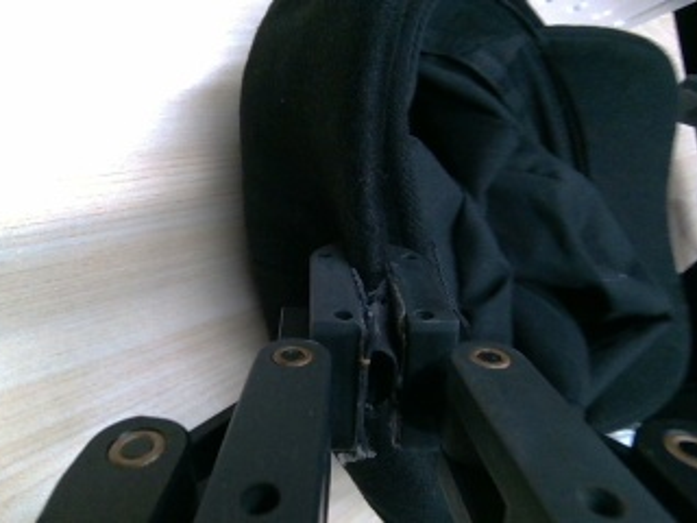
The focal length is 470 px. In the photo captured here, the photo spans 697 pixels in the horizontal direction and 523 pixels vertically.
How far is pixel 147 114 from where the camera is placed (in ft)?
0.484

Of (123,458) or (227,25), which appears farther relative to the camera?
(227,25)

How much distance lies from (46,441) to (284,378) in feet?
0.307

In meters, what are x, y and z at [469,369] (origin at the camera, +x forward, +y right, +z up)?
(0.072, 0.018, -0.016)

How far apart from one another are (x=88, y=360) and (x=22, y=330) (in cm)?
1.9

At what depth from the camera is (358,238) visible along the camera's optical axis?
105 millimetres

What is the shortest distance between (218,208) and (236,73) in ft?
0.168

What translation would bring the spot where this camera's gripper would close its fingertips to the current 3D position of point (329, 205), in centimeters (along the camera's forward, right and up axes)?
(0.6, -0.9, 1.6)

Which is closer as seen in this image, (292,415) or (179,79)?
(292,415)

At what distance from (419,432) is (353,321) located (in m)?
0.024

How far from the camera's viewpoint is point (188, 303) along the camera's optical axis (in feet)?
0.493

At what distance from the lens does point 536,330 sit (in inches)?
7.98

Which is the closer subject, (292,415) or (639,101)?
(292,415)

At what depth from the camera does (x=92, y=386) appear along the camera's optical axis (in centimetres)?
13.0

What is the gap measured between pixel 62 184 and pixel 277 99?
0.217 ft

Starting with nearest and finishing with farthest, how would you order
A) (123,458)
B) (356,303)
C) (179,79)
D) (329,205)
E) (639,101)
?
1. (123,458)
2. (356,303)
3. (329,205)
4. (179,79)
5. (639,101)

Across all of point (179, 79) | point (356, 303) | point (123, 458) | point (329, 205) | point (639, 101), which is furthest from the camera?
point (639, 101)

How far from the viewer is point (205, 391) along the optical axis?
5.94 inches

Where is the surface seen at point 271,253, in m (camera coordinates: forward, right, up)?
(0.146, -0.024, 0.002)

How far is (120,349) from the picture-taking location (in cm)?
13.5

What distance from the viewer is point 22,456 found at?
0.384ft

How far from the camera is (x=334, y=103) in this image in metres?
0.104

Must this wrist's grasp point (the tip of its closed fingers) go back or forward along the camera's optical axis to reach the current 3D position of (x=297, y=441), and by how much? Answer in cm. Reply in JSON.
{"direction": "back", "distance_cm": 5.6}

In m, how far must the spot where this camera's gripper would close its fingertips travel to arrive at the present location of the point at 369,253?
0.009

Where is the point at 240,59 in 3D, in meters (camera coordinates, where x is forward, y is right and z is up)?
(0.172, -0.040, 0.074)

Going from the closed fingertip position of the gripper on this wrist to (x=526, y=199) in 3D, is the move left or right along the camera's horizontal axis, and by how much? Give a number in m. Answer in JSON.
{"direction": "right", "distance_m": 0.070}

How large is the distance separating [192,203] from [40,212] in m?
0.045
